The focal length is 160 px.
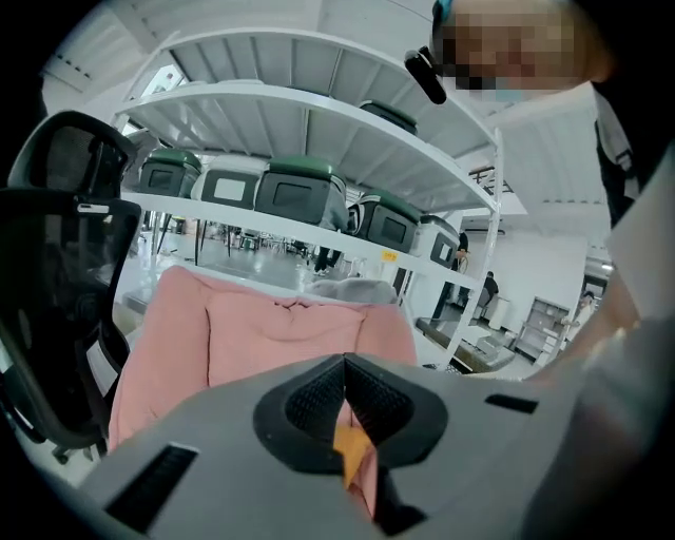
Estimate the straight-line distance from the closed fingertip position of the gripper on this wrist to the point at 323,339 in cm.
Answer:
28.3

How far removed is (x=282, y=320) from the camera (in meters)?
0.354

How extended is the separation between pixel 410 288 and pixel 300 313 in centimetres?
97.6

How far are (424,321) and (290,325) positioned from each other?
109.8cm

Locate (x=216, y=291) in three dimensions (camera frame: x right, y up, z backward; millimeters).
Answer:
(-290, -50, -321)

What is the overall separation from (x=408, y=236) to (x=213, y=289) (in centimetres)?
71.9

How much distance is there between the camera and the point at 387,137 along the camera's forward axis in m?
0.457

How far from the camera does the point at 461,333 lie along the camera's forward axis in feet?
2.227

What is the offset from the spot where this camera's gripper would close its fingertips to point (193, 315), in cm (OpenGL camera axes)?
(-31.7, -4.3, -15.1)

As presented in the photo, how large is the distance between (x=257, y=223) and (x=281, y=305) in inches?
10.17

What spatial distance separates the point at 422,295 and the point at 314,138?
3.989 ft

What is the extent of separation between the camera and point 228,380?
0.273 meters

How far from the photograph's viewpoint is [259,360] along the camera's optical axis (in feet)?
0.989

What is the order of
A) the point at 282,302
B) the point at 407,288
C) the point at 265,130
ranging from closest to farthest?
1. the point at 282,302
2. the point at 265,130
3. the point at 407,288

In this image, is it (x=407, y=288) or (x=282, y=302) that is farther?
(x=407, y=288)

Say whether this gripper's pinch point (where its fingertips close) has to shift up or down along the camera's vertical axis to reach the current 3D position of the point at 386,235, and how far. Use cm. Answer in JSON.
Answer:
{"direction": "up", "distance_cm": 19.5}

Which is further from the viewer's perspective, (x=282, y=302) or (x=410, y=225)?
(x=410, y=225)

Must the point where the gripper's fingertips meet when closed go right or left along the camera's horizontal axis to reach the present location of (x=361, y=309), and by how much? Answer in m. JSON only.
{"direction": "right", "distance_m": 0.055}

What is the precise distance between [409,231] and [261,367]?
71.1 centimetres

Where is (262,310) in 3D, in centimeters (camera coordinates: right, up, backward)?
(-18.2, -9.5, -34.7)

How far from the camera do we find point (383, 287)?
1186mm

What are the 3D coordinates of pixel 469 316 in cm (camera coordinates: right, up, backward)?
(65.7, -23.5, -65.3)

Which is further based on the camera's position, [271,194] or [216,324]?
[271,194]

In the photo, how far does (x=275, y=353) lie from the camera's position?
0.316m

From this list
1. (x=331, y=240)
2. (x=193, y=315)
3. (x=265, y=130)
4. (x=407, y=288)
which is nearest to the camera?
(x=193, y=315)

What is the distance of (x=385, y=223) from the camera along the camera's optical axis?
23.84 inches

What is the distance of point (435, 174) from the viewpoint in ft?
1.940
